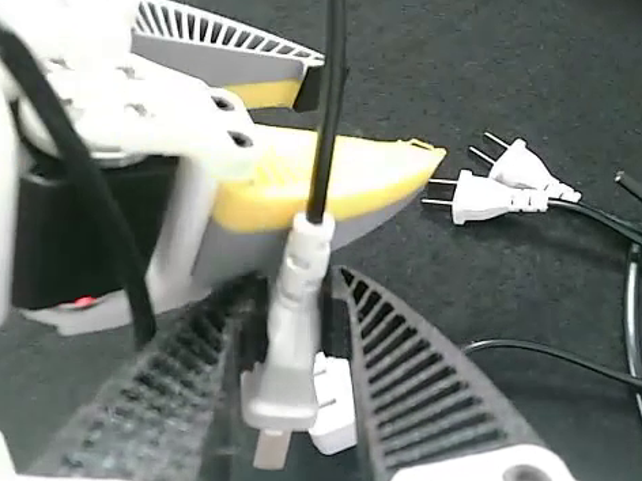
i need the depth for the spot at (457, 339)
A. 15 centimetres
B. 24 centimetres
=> B
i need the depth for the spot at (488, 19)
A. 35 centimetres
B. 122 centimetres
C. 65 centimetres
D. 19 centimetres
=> A
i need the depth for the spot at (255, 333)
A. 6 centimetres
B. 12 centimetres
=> B
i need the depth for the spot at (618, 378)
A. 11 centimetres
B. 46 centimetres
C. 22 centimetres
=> C
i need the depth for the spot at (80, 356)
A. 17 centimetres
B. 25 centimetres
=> B
